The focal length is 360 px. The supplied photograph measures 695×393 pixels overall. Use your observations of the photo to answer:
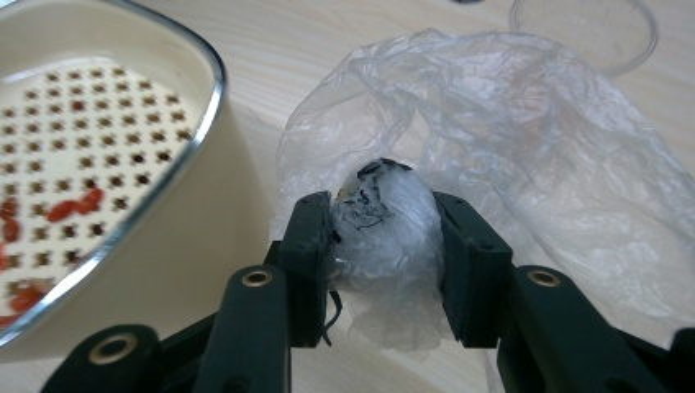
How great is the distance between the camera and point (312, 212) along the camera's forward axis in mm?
90

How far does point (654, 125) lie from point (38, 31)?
44.8cm

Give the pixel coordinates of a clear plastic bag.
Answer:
(492,140)

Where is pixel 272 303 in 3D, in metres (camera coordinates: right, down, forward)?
(-0.013, 0.019, 0.062)

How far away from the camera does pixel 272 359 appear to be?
0.166 ft

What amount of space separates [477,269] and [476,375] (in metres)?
0.159

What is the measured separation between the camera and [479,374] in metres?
0.199

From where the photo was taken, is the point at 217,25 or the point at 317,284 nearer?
the point at 317,284

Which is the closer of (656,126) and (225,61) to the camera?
(656,126)

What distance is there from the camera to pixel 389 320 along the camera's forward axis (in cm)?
9.8

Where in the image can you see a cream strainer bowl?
(215,81)

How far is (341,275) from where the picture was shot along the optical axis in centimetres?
9.1

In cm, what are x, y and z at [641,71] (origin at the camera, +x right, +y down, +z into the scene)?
(23.9, -10.1, 28.6)

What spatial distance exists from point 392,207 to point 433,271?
0.064ft

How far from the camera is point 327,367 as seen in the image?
206 mm

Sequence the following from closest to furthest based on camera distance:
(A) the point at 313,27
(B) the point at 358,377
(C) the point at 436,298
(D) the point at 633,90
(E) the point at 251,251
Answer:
(C) the point at 436,298 → (B) the point at 358,377 → (E) the point at 251,251 → (D) the point at 633,90 → (A) the point at 313,27

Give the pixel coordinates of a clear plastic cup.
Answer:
(584, 28)

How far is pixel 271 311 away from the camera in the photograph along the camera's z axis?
6.0 cm

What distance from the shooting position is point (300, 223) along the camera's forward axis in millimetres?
84

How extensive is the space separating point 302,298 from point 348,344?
0.496 ft
